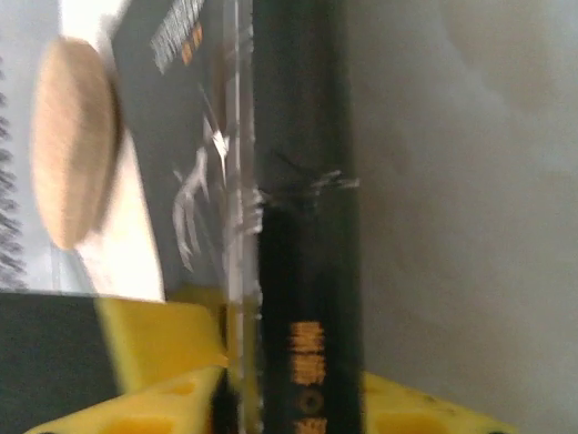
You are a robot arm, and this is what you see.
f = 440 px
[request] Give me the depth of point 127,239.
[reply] Roughly 266 mm.
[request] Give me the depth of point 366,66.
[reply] Roughly 99 mm.
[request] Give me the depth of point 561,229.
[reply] Roughly 73 mm.
